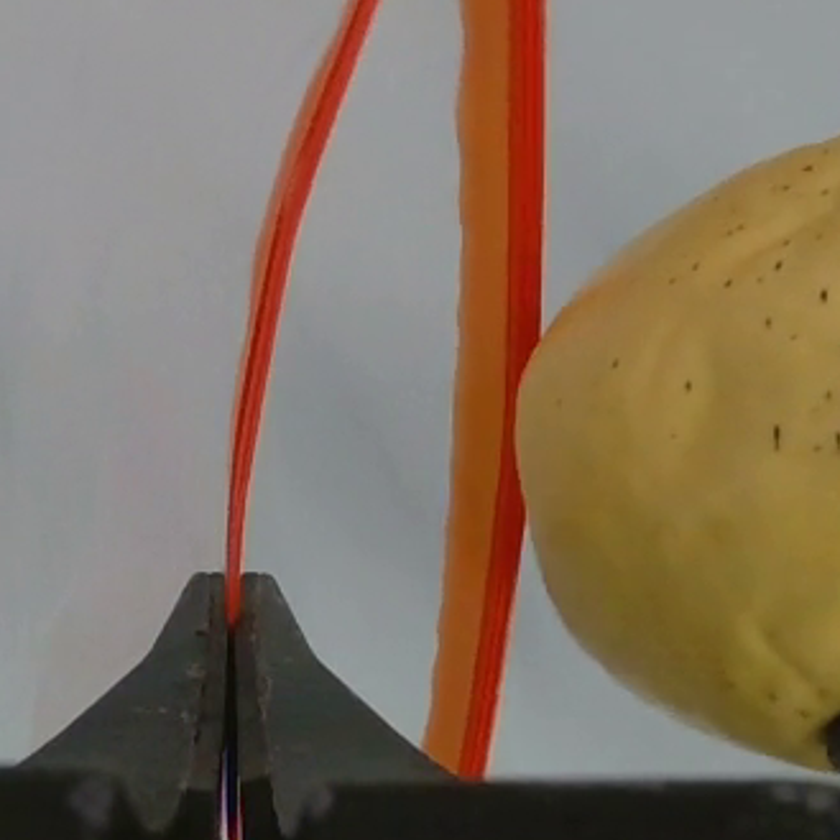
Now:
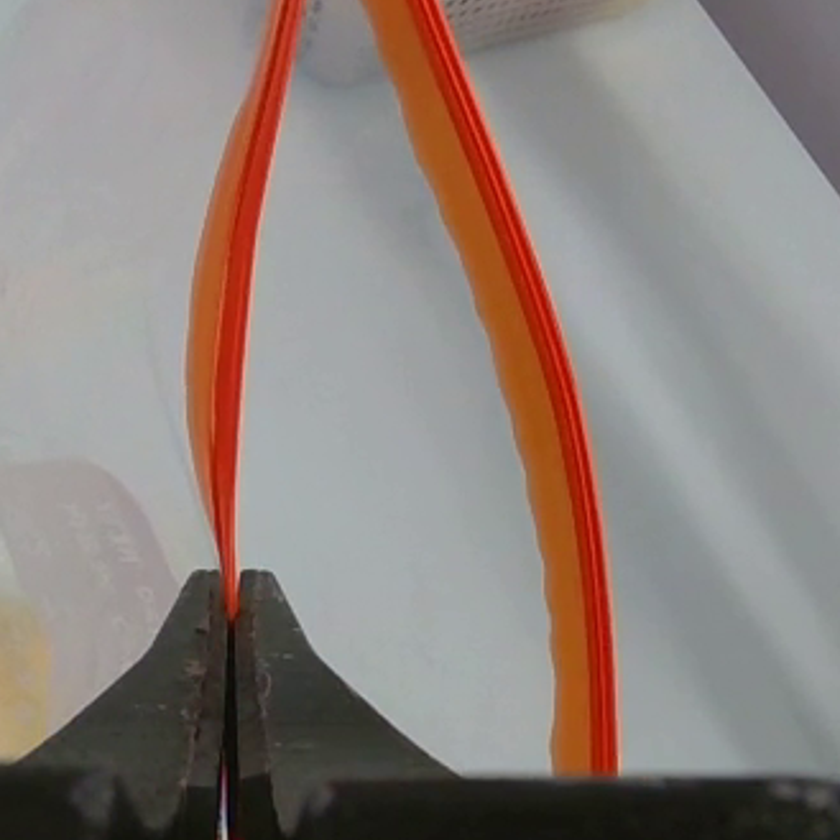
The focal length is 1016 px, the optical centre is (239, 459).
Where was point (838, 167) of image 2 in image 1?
out of view
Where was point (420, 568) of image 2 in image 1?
[402, 453]
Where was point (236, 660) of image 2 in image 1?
on the gripper
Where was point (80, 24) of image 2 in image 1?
out of view
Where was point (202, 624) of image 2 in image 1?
on the gripper
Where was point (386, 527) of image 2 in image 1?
[360, 408]
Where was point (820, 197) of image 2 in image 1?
out of view
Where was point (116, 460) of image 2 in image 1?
[33, 375]
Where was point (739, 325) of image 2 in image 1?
out of view
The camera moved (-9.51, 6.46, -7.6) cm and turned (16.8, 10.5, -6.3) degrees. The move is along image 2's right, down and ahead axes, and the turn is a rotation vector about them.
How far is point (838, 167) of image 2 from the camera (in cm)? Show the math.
Same point in image 1: out of view, so can't triangulate
Depth by eye ≈ 70.9 cm
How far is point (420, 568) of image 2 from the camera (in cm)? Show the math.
Same point in image 1: (402, 453)
Lens distortion: small
With the camera's turn undone = (402, 453) rotated by (-16.8, -10.5, 6.3) degrees = (199, 766)
Parallax in x = 199 - 420 = -221 px
Pixels from centre = 199 - 239 = -40 px
Depth = (focal length * move right - pixels from centre * move ahead) / parallax = (1016 * (-9.51) - (-40) * (-7.6)) / (-221) = (-9662.16 - 304) / (-221) = -9966.16 / (-221) = 45.1 cm
